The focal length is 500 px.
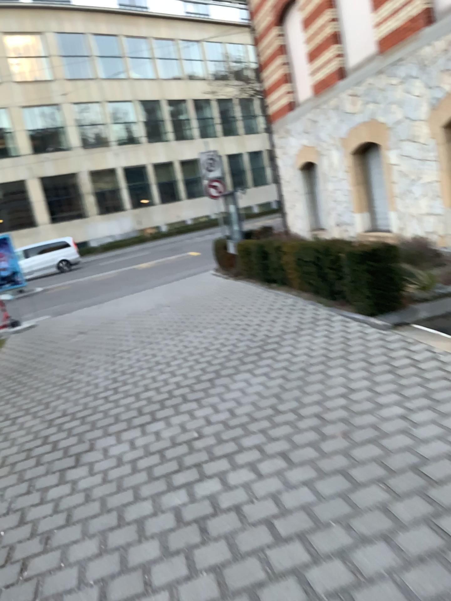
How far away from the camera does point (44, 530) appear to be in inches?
110

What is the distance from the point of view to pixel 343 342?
193 inches

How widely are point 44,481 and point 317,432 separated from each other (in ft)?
6.11

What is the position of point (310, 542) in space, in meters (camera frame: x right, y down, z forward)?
(0.37, 1.07, 2.18)

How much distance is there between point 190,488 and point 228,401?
1307 mm

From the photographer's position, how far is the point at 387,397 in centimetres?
351

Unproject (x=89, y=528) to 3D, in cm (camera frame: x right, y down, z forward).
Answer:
(-73, 126, 271)

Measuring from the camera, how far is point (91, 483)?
127 inches

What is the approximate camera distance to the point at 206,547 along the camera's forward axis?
231cm

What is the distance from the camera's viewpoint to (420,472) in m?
2.52

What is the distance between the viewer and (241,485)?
278 cm

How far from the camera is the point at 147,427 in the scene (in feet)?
12.9

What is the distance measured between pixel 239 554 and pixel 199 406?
1993 mm

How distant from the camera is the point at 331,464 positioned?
279 cm

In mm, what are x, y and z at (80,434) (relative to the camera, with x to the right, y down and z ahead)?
(-1177, 1145, 4105)

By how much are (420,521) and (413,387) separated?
5.15ft
